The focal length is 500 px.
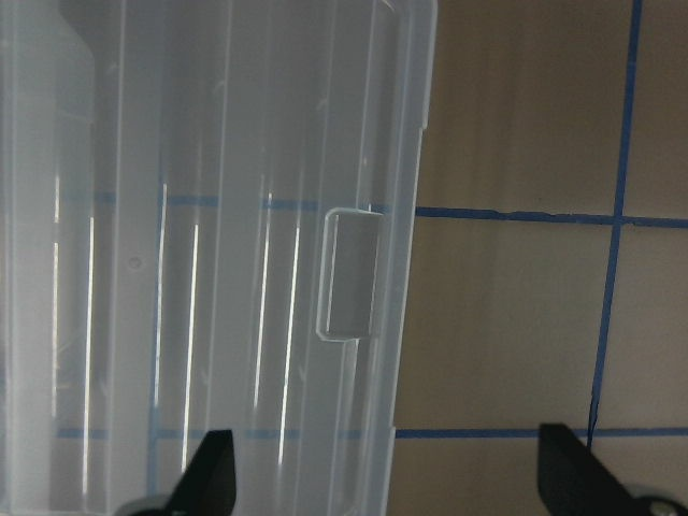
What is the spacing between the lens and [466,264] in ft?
1.71

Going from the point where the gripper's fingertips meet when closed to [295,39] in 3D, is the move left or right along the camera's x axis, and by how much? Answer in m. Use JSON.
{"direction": "left", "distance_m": 0.060}

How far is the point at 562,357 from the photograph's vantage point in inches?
21.46

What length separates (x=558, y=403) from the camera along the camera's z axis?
0.55m

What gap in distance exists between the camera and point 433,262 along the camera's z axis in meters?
0.52

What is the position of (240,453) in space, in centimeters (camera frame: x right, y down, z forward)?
(-10.9, 20.1, 51.6)

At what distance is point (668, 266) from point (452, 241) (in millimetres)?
244

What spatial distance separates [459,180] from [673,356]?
320 millimetres

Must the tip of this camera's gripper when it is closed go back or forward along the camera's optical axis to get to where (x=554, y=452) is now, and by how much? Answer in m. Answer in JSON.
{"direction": "back", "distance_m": 0.026}

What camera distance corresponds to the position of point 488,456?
553 mm

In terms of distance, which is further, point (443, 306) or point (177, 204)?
point (443, 306)

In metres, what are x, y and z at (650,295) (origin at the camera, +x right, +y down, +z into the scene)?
(0.333, 0.041, 0.545)

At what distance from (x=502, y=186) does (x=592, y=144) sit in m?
0.10

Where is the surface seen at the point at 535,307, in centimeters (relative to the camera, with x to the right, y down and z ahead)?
(20.3, 5.3, 53.4)

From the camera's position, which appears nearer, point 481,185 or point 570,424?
point 481,185

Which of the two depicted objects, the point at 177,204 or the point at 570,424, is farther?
the point at 570,424

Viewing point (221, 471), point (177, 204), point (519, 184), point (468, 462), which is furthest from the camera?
point (468, 462)

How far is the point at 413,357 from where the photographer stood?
530 mm

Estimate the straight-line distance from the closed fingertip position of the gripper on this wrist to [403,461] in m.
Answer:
0.42

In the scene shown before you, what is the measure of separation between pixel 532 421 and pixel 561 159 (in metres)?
0.29

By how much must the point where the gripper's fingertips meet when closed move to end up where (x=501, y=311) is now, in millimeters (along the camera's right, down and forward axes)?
(153, -1, 371)

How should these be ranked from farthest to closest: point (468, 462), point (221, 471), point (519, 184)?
point (468, 462), point (519, 184), point (221, 471)

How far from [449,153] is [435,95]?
0.06 metres

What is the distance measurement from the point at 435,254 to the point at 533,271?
108 millimetres

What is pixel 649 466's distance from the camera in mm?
575

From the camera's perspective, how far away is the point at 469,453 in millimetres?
551

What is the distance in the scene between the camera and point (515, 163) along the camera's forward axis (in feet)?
1.68
